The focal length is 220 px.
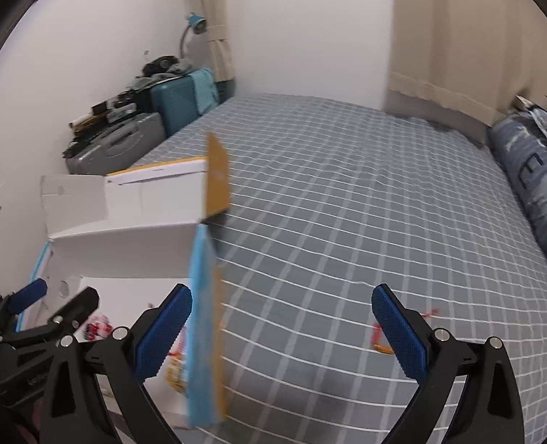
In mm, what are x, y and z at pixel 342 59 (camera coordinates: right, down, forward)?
(318, -776, 822)

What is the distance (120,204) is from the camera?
47.0 centimetres

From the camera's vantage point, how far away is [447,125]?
30.66 inches

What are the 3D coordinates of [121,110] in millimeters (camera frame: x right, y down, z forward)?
(-655, -477, 701)

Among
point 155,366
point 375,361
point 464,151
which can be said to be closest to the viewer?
point 155,366

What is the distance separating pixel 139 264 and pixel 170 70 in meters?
1.005

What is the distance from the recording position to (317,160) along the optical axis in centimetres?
64.8

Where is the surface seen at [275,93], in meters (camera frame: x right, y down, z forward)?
(0.004, -0.706, 1.082)

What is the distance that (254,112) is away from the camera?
94.9cm

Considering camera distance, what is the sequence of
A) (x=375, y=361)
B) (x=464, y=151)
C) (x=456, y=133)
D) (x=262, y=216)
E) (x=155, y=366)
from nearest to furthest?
1. (x=155, y=366)
2. (x=375, y=361)
3. (x=262, y=216)
4. (x=464, y=151)
5. (x=456, y=133)

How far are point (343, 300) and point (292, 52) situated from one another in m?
1.130

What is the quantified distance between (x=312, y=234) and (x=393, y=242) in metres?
0.163

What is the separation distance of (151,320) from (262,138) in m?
0.785

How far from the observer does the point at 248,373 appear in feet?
0.774

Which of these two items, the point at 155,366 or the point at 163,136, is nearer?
the point at 155,366

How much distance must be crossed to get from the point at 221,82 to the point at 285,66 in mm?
375

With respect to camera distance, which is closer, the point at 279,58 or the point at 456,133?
the point at 456,133

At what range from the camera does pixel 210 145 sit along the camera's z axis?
28.3 centimetres

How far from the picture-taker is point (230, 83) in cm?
113.0

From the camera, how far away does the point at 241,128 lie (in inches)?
33.60

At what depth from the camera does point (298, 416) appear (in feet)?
0.625

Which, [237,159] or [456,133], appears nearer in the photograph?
[237,159]

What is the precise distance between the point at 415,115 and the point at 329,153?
61.5 centimetres
